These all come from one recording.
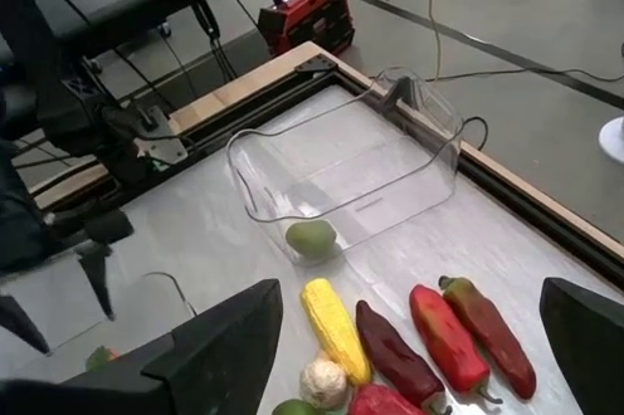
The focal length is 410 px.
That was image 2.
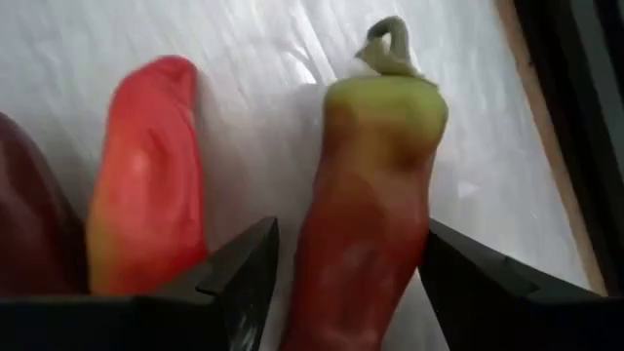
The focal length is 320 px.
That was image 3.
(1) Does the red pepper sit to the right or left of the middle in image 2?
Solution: Right.
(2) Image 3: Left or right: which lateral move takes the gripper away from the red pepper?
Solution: Right.
